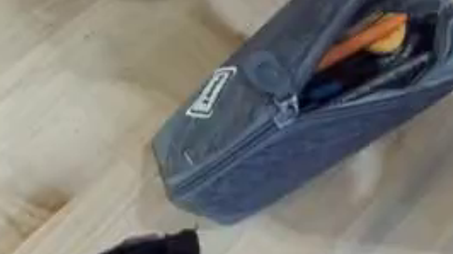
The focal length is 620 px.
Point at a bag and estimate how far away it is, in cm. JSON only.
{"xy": [276, 120], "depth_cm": 32.2}
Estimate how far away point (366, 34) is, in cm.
40.4
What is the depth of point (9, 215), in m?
0.381
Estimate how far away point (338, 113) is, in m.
0.334
